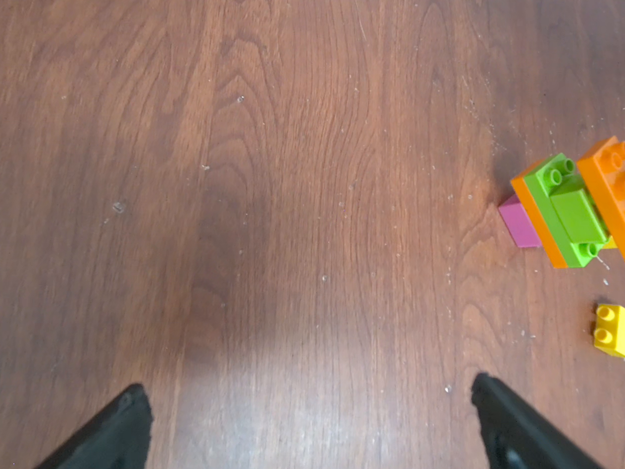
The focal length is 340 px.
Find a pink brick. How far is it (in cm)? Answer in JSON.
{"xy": [513, 210], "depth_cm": 24.2}
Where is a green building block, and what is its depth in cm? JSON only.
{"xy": [570, 197], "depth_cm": 20.5}
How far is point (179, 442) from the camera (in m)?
0.160
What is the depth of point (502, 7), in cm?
29.0
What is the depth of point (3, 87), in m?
0.161
